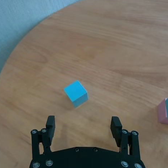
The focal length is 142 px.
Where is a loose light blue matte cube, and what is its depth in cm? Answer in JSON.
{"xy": [76, 93], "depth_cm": 24.0}
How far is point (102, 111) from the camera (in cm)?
24.9
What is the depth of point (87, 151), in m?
0.111
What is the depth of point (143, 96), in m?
0.251
